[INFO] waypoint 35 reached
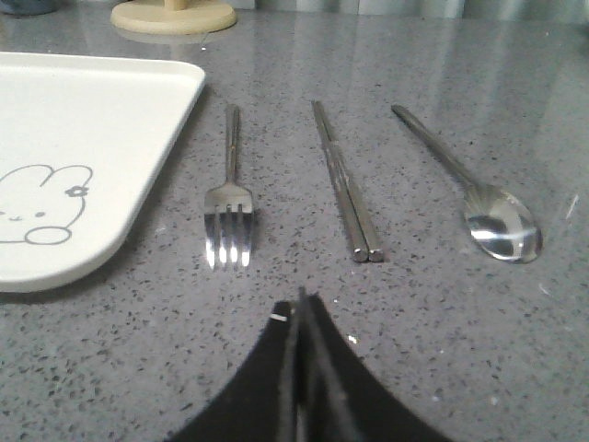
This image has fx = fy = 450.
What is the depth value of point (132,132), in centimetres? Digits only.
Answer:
30.6
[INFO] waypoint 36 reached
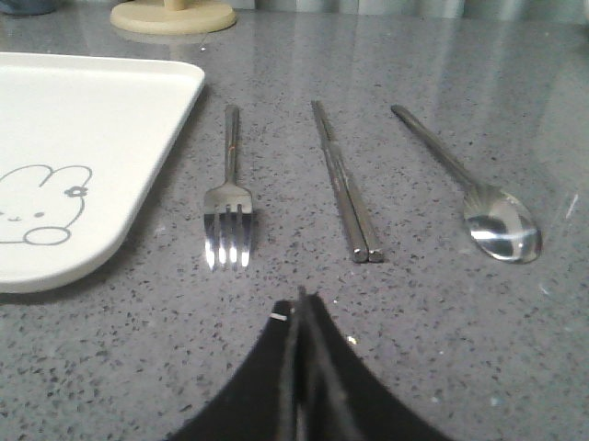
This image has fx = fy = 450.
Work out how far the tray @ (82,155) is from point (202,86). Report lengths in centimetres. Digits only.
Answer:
11.8
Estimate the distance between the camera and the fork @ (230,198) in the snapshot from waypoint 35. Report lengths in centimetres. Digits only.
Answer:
22.7
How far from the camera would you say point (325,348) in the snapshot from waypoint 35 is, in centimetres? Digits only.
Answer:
8.7
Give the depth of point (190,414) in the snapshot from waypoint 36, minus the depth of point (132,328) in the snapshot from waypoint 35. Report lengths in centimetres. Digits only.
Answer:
-2.8
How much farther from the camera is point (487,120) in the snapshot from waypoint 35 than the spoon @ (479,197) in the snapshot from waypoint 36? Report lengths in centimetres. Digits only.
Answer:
9.2
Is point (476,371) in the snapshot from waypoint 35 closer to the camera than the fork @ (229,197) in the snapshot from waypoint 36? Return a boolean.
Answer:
true
